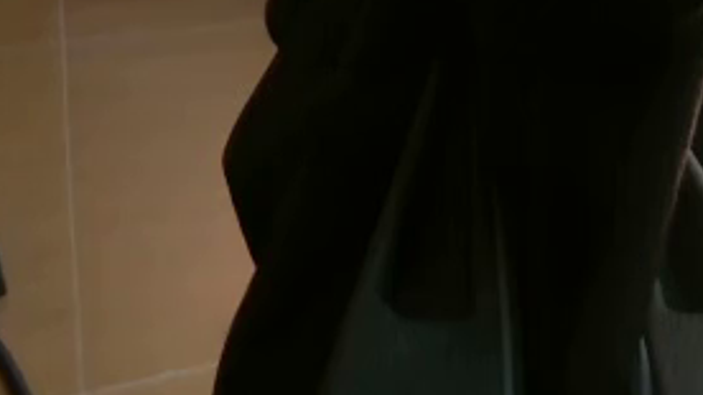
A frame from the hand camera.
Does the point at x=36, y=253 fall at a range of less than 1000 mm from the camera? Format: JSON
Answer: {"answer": false}
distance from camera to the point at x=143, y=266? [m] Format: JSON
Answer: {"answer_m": 1.429}
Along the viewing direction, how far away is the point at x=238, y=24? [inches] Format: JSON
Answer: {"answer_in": 72.1}
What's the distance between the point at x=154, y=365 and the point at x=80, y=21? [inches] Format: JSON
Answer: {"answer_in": 32.7}
